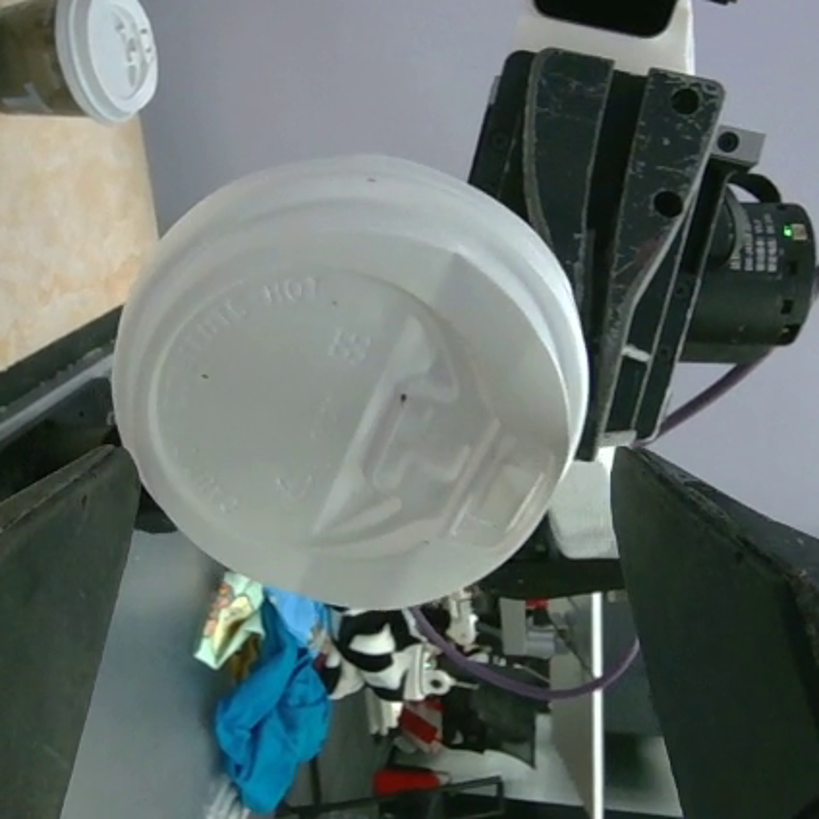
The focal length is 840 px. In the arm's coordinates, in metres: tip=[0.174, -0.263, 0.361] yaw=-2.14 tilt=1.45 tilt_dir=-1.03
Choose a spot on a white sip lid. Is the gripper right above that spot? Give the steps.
White sip lid: pixel (352, 375)
Going straight down, the gripper lands at: (369, 463)
Error right in the image ≈ -0.012 m
Error up in the image ≈ 0.014 m
Image right, in the arm's axes = (cos(yaw), sin(yaw)) = (cos(-2.14), sin(-2.14)) = (-0.539, -0.842)
Image up, in the arm's axes = (-sin(yaw), cos(yaw)) = (0.842, -0.539)
Move = error right × image right + error up × image up = -0.012 × (-0.539, -0.842) + 0.014 × (0.842, -0.539) = (0.018, 0.003) m
Goal = tip + move = (0.174, -0.263) + (0.018, 0.003) = (0.192, -0.260) m
Length of the move = √(0.018² + 0.003²) = 0.018 m
Lined up (within 0.02 m)? 0.018 < 0.02, so yes
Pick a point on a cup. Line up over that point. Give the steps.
Cup: pixel (56, 51)
Going straight down, the gripper lands at: (369, 463)
Error right in the image ≈ 0.240 m (measured in the arm's xy plane; from this camera angle, the point appears left of the landing spot)
Error up in the image ≈ 0.277 m
Image right, in the arm's axes = (cos(yaw), sin(yaw)) = (cos(-2.14), sin(-2.14)) = (-0.539, -0.842)
Image up, in the arm's axes = (-sin(yaw), cos(yaw)) = (0.842, -0.539)
Move = error right × image right + error up × image up = 0.240 × (-0.539, -0.842) + 0.277 × (0.842, -0.539) = (0.104, -0.351) m
Goal = tip + move = (0.174, -0.263) + (0.104, -0.351) = (0.278, -0.614) m
Length of the move = √(0.104² + (-0.351)²) = 0.366 m
Already lined up (within 0.02 m)? 0.366 ≥ 0.02, so no
